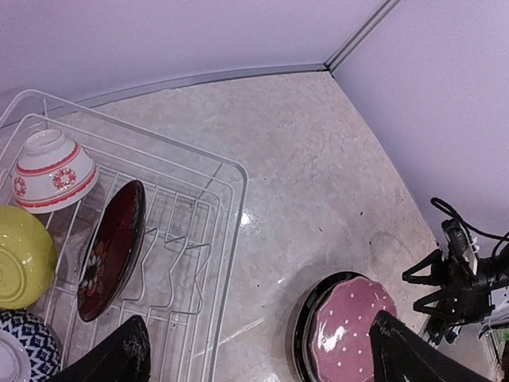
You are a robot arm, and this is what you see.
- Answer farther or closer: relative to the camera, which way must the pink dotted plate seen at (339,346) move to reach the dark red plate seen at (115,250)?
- closer
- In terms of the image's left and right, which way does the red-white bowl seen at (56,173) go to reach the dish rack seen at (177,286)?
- right
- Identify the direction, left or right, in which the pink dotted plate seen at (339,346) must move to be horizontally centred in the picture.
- left
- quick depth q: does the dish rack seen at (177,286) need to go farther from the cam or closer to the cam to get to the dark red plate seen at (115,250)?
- closer
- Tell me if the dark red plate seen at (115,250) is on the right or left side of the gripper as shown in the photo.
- left
